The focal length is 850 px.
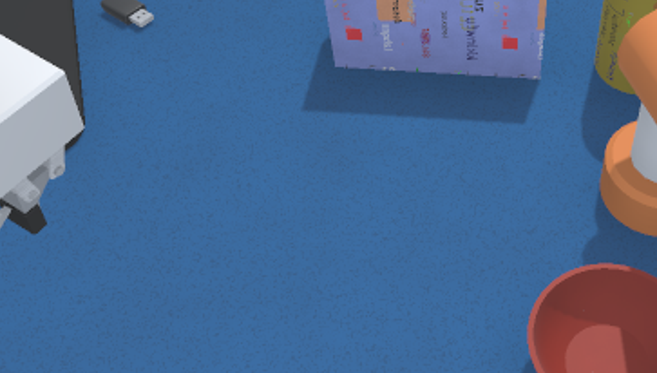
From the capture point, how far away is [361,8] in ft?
1.833

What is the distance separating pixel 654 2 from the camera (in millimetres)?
485

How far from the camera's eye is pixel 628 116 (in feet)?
1.788

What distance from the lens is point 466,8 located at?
54.0 cm

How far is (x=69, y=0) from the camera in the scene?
2.206 feet

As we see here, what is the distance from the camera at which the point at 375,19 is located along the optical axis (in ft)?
1.849

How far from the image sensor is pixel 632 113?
54.7 centimetres
